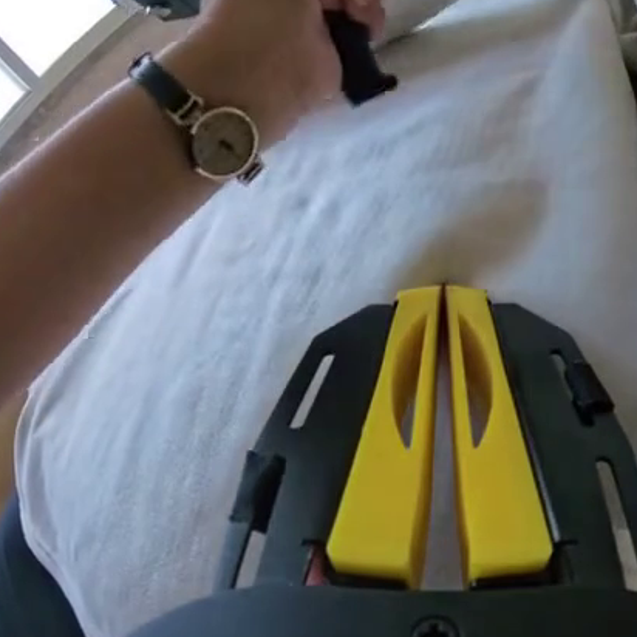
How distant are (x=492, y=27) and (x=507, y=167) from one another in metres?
0.136

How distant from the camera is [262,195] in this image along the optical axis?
0.941ft

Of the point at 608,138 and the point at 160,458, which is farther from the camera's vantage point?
the point at 160,458

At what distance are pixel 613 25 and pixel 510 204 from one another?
13.1 cm

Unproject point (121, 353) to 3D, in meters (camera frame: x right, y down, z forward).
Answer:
(-0.141, 0.025, 0.299)

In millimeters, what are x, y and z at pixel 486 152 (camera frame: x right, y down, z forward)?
(72, -74, 172)

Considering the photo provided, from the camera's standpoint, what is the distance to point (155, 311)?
0.982 feet

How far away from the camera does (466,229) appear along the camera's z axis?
0.519ft

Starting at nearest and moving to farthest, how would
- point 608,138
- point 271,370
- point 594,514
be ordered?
point 594,514 < point 608,138 < point 271,370

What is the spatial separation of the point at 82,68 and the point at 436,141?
1421 millimetres

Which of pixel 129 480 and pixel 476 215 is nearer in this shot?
pixel 476 215

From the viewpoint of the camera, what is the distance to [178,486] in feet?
0.622

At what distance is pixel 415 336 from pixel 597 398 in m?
0.045

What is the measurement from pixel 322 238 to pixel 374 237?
0.035 metres

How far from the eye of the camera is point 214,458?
0.183 m

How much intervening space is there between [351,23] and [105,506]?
0.276m

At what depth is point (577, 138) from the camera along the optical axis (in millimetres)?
142

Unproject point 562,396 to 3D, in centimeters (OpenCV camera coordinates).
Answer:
(4.8, 1.6, 7.6)

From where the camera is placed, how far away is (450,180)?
0.584 ft

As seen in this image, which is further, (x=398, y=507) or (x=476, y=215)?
(x=476, y=215)

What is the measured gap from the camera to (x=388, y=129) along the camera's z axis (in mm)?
232

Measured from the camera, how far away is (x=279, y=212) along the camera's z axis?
0.259 metres

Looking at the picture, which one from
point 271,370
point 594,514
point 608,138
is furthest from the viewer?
point 271,370
